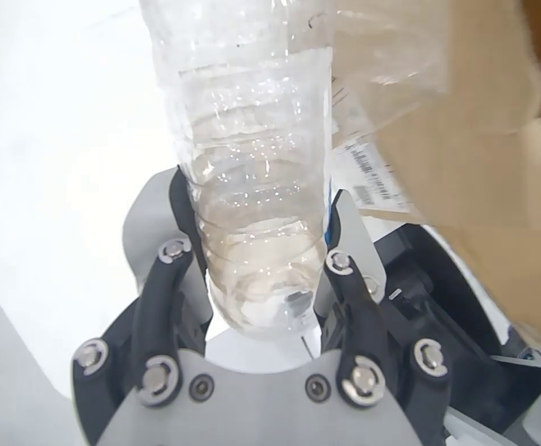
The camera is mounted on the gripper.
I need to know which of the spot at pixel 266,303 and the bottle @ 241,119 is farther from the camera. the spot at pixel 266,303
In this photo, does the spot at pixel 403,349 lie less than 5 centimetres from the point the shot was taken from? no
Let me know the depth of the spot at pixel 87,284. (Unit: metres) ~0.345 metres
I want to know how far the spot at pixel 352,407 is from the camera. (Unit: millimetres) ~59 millimetres
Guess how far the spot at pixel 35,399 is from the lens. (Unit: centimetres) ~93.3 centimetres
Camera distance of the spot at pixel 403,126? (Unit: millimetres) ~194 millimetres
